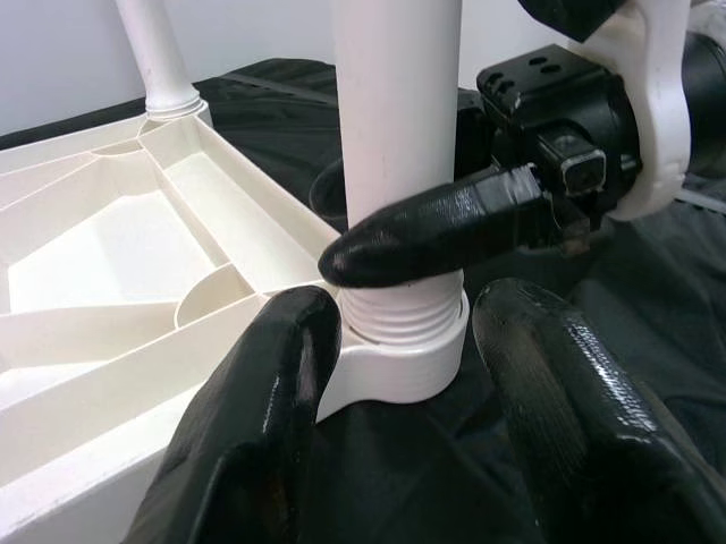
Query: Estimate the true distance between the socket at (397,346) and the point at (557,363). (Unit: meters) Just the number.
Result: 0.089
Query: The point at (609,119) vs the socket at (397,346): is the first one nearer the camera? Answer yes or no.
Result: Yes
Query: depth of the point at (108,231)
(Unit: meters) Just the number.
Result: 0.264
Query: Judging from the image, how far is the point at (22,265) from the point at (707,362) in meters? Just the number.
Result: 0.324
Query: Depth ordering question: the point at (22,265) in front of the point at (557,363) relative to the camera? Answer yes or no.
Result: No
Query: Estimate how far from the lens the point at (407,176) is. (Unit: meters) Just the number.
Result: 0.123
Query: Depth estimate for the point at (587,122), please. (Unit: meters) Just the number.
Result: 0.120
